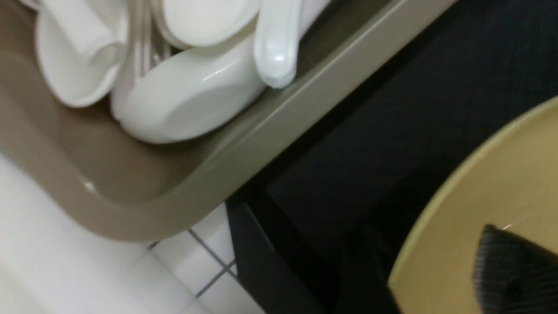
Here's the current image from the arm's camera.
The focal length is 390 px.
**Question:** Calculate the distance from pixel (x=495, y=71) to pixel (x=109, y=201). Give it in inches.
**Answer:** About 8.4 inches, straight-line.

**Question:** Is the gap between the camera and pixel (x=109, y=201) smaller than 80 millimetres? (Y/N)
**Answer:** N

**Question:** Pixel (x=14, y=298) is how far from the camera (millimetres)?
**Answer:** Around 227 millimetres.

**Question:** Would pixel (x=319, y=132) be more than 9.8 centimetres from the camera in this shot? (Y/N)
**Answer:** Y

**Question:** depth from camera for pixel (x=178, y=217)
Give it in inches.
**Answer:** Roughly 5.1 inches.

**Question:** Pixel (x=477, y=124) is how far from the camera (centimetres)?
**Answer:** About 22.7 centimetres from the camera.

